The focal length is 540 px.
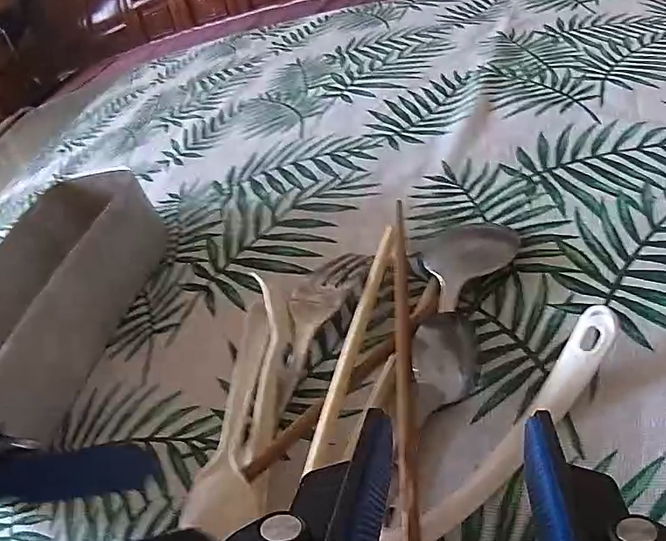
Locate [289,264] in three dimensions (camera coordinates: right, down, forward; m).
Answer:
(-0.023, -0.003, 0.280)

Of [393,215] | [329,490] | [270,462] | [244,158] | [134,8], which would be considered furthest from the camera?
[134,8]

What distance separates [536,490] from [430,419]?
10.0cm

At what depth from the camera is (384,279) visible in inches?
9.50

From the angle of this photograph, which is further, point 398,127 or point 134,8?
point 134,8

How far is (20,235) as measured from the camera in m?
0.35

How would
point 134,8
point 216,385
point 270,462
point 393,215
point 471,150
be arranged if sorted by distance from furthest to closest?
point 134,8 → point 471,150 → point 393,215 → point 216,385 → point 270,462

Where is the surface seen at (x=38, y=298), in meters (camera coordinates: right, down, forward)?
(-0.154, 0.012, 0.249)

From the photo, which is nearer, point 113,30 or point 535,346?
point 535,346

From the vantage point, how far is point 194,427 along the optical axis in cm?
22.5

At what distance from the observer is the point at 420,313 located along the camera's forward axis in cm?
21.3

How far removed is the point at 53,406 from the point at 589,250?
0.907ft

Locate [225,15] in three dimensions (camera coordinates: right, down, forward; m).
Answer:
(-0.338, -0.720, 1.409)

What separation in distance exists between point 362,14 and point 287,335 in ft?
1.55

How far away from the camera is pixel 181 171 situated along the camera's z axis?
1.361 feet

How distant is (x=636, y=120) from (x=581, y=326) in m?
0.17

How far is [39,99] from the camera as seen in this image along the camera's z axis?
1.65m

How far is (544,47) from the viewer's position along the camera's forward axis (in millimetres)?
376

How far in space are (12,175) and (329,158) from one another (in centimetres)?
56.2

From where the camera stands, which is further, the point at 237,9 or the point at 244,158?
the point at 237,9

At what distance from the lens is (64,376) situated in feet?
0.86

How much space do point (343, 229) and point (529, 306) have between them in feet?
0.37

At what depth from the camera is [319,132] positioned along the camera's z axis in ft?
1.24
